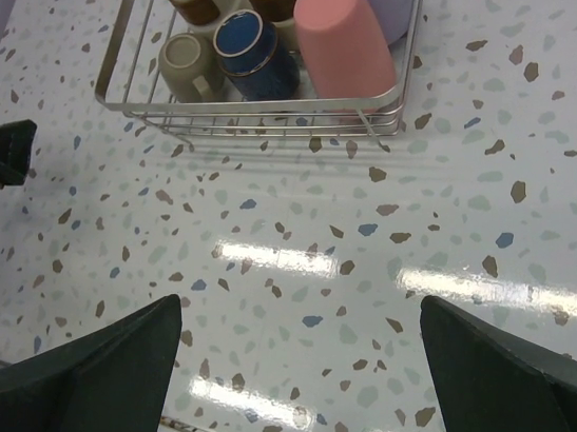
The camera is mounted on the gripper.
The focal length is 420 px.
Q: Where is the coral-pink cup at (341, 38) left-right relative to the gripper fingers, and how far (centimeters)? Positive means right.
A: 3.0
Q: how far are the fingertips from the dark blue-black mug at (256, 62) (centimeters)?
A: 30.3
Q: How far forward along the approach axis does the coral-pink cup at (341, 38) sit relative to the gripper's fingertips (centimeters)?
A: 24.8
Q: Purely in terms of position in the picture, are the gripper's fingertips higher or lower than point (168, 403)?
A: higher
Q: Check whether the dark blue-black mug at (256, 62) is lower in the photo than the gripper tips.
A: no
